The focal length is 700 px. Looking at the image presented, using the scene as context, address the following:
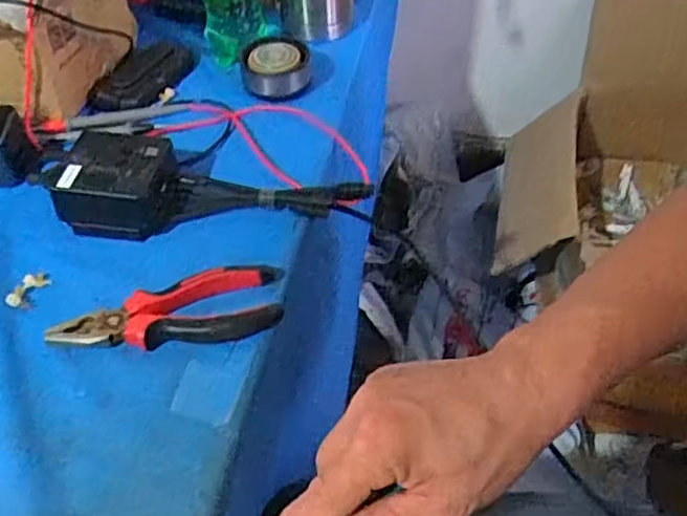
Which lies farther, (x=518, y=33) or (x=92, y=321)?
(x=518, y=33)

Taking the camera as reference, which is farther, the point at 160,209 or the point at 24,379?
the point at 160,209

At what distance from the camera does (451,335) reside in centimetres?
113.8

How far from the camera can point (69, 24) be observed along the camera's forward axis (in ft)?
1.978

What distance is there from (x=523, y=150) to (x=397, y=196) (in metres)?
0.211

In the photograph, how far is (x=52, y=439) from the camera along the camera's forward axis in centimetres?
43.7

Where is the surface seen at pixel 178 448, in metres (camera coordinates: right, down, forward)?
(-0.102, 0.117, 0.434)

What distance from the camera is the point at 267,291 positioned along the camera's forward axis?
520mm

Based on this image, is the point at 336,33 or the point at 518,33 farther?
the point at 518,33

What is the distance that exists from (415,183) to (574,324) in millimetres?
793

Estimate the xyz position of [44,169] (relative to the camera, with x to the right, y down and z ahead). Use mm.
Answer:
(-262, -77, 616)

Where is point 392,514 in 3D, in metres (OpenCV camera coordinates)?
(0.023, 0.119, 0.326)

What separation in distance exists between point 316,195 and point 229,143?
0.103m

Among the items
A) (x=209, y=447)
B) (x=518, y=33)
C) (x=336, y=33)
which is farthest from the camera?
(x=518, y=33)

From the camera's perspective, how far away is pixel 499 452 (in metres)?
0.320

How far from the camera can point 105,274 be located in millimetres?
532

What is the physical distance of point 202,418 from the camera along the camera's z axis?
0.447 meters

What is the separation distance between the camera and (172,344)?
47.8cm

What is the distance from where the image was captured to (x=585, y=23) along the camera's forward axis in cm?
105.9

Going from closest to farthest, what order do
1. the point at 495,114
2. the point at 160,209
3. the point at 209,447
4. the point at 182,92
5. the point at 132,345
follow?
the point at 209,447, the point at 132,345, the point at 160,209, the point at 182,92, the point at 495,114

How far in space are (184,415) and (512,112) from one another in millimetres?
848

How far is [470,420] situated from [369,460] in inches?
1.96

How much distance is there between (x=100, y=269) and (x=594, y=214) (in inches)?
29.63
